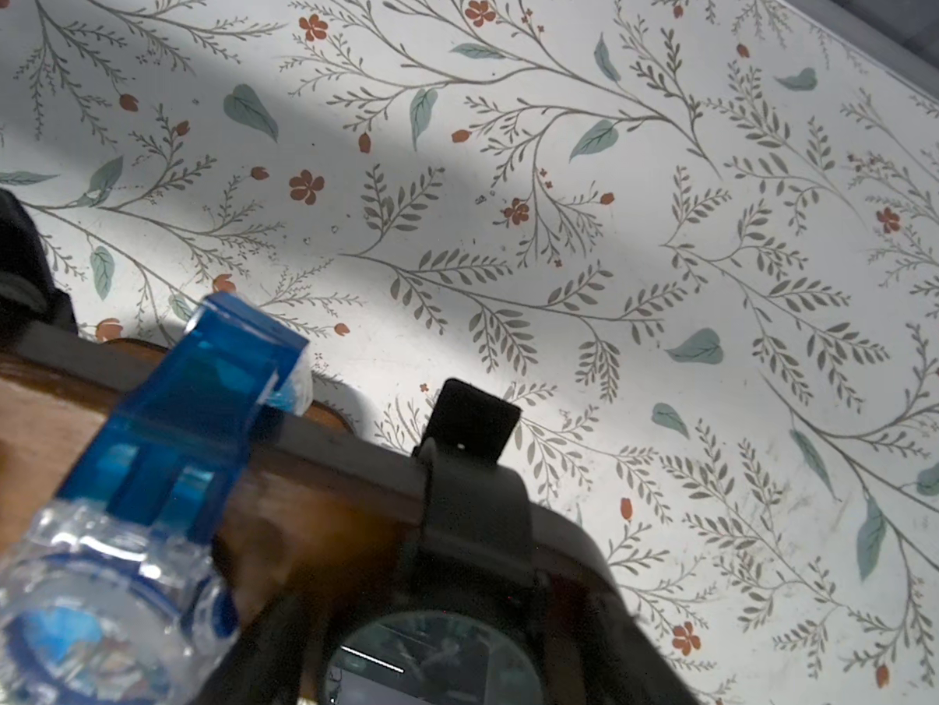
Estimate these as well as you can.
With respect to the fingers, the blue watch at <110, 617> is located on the left.
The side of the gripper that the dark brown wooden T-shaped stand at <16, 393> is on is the left.
